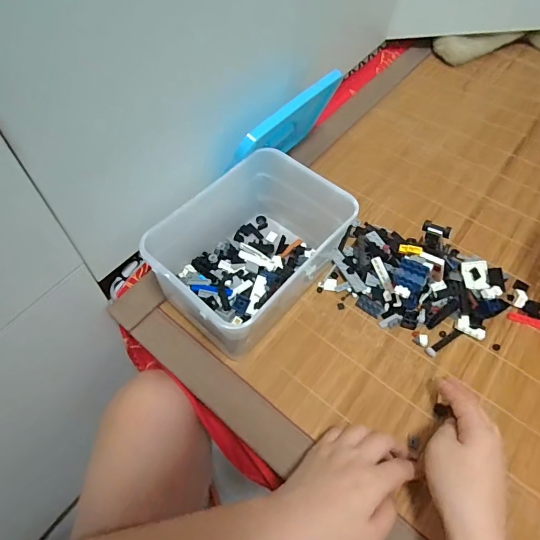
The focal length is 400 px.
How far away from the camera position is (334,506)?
33.7 centimetres

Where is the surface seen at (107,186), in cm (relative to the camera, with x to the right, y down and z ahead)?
(-19.2, -9.8, 44.9)

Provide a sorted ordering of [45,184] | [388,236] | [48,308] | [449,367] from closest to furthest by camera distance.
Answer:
[45,184], [48,308], [449,367], [388,236]

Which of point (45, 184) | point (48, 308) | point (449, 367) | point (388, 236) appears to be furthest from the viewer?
point (388, 236)

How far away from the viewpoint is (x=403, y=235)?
57.2cm

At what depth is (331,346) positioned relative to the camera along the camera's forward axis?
0.480 meters

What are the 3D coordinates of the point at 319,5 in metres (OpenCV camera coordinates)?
(0.074, -0.400, 0.579)

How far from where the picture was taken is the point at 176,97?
0.513 meters

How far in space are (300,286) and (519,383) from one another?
264mm

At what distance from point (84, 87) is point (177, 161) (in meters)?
0.167

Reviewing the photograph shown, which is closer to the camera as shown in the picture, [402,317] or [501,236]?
[402,317]

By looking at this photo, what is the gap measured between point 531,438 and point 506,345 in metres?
0.100

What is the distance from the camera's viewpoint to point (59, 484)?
60.1cm

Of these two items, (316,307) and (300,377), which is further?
(316,307)

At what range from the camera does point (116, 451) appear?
1.393 ft

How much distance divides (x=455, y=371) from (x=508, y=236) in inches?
9.20

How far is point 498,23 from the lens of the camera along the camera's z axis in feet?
2.789

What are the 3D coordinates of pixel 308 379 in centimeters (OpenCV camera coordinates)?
(4.2, 12.2, 46.0)

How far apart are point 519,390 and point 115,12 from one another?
2.005ft

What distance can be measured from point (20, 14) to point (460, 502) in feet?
1.728

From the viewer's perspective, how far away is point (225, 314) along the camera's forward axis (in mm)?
407

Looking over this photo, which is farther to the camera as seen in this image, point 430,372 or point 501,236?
point 501,236

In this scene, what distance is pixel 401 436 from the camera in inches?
16.97
